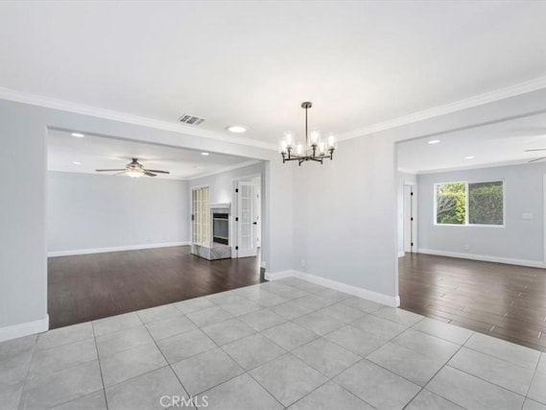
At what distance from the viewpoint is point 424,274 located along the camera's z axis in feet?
18.0

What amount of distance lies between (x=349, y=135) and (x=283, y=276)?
2.82 meters

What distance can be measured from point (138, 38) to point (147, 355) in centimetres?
271

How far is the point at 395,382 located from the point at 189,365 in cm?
173

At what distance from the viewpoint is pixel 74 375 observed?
6.60 ft

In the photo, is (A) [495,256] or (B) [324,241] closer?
(B) [324,241]

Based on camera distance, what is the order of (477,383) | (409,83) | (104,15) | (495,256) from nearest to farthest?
1. (104,15)
2. (477,383)
3. (409,83)
4. (495,256)

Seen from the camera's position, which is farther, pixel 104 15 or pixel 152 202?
pixel 152 202

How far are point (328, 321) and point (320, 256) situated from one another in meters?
1.52

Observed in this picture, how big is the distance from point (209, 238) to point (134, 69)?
628 centimetres

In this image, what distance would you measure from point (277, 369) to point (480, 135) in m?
4.80

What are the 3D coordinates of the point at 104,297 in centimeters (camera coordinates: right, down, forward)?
(-269, 146, 386)

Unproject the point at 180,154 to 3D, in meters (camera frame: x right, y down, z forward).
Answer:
(-2.09, -1.15, 5.56)

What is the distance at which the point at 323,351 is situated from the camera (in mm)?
2462

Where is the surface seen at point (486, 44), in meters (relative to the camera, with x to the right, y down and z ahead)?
(1.63, -1.22, 2.00)

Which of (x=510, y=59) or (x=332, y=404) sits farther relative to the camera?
(x=510, y=59)

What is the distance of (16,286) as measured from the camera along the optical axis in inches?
101

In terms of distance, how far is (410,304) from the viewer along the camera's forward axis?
371 centimetres

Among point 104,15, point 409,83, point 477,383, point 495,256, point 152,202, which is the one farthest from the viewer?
point 152,202

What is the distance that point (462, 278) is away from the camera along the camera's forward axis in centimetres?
514

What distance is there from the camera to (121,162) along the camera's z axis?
649 centimetres

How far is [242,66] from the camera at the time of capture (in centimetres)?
219

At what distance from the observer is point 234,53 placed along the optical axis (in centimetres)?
200
